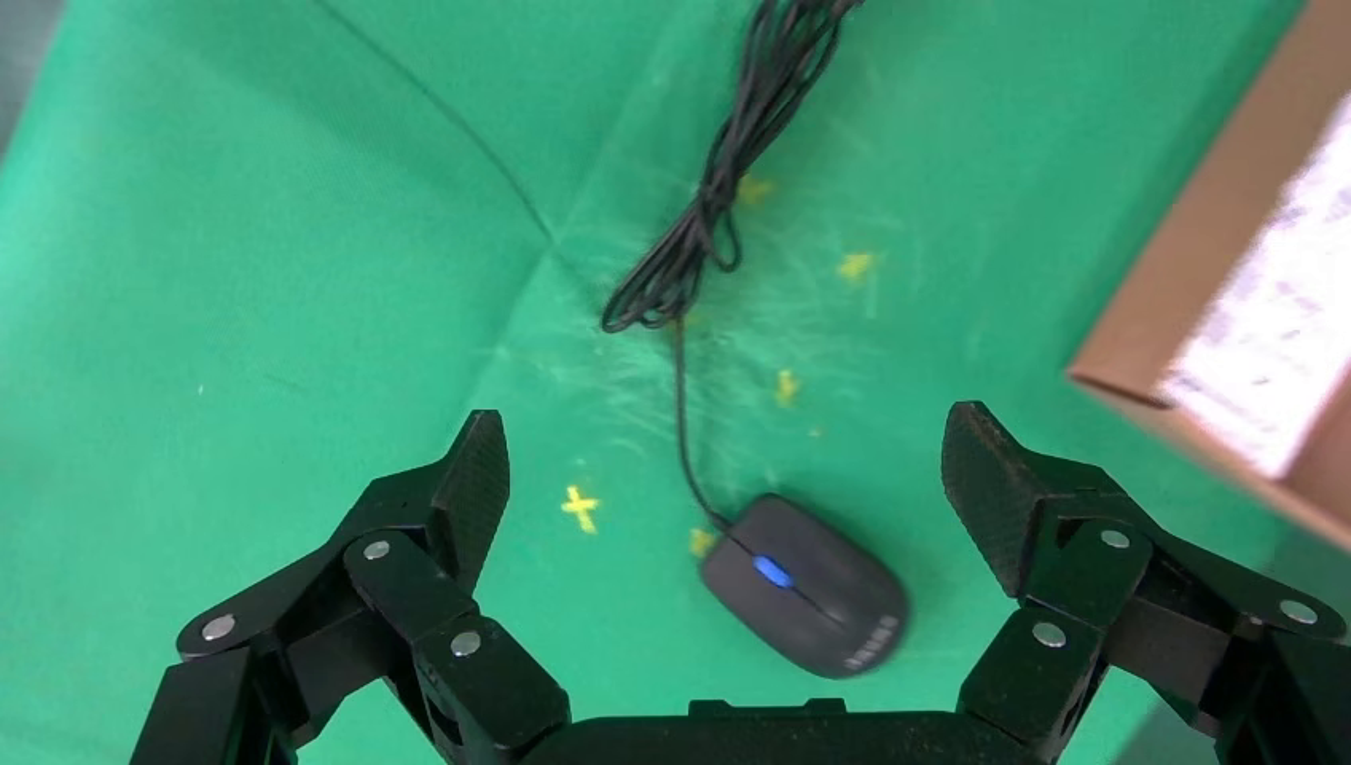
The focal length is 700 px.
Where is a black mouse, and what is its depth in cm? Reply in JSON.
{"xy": [805, 587], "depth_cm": 31.4}
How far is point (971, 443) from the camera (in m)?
0.136
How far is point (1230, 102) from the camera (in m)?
0.313
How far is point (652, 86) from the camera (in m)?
0.254
